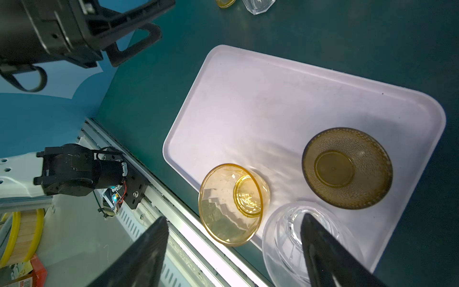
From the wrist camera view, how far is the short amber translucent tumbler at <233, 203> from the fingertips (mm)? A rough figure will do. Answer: about 181 mm
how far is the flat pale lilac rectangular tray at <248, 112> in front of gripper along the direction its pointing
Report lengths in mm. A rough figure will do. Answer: about 226 mm
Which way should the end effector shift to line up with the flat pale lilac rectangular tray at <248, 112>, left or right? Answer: right
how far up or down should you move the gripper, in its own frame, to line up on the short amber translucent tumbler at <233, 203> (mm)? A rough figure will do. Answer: down by 130 mm
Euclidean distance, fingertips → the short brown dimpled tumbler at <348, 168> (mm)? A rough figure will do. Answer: about 203 mm
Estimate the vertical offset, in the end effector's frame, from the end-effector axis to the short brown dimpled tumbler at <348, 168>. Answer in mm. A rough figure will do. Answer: down by 53 mm
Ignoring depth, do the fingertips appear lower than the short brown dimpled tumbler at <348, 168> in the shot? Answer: yes
